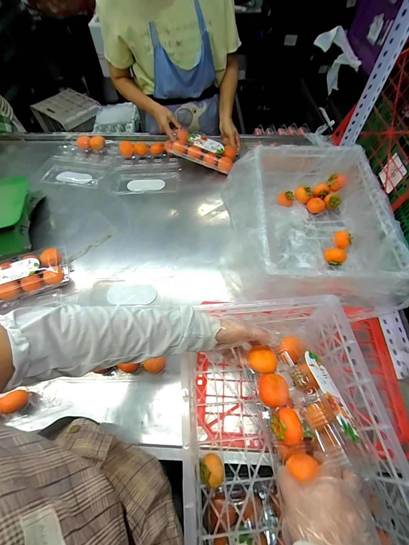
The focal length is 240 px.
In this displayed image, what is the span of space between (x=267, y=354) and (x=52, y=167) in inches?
41.06

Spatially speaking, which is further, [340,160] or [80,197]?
[80,197]

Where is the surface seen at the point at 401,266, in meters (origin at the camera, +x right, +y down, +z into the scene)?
(0.430, -0.013, 0.533)

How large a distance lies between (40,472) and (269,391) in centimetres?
34.6

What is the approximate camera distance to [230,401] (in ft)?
1.754

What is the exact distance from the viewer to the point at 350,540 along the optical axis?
28.5 centimetres

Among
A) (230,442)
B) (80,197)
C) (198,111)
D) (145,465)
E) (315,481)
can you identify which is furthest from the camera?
(198,111)

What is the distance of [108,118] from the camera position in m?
1.477

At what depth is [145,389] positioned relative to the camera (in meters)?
0.557

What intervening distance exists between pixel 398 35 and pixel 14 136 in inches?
53.86

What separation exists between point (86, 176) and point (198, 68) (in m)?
0.541

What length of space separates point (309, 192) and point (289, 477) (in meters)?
0.748

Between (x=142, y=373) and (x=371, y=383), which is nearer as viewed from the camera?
(x=371, y=383)

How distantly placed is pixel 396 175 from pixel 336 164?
192mm

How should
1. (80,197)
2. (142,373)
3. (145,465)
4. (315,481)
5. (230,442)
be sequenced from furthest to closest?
(80,197)
(142,373)
(230,442)
(145,465)
(315,481)

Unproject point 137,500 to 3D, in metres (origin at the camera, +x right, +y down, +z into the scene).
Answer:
(-0.092, 0.314, 0.336)

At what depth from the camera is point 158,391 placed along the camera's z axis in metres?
0.553

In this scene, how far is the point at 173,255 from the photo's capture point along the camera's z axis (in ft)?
2.507

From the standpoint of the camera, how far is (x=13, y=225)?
680 millimetres

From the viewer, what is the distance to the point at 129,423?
52.0cm

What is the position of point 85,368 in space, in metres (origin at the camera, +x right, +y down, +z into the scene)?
(-0.167, 0.135, 0.343)

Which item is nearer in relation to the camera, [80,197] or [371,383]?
[371,383]

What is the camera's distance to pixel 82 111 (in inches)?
64.98
